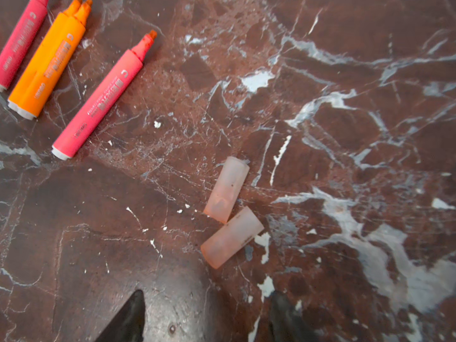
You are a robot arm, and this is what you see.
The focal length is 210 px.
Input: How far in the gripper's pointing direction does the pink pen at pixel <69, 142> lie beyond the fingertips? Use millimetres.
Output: 102
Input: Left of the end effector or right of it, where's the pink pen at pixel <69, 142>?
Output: left
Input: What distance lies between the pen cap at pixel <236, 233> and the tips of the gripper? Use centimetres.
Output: 3.7
